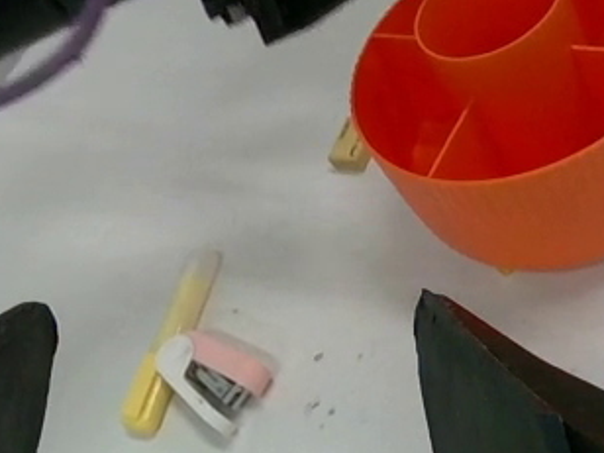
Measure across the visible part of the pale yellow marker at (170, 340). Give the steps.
Actual size ~ 12.4 cm
Edges: (134, 435), (205, 250)
Apparent size = sqrt((205 - 134)**2 + (435 - 250)**2) = 198 px
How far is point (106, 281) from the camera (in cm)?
54.1
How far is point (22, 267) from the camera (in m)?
0.605
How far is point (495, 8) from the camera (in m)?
0.338
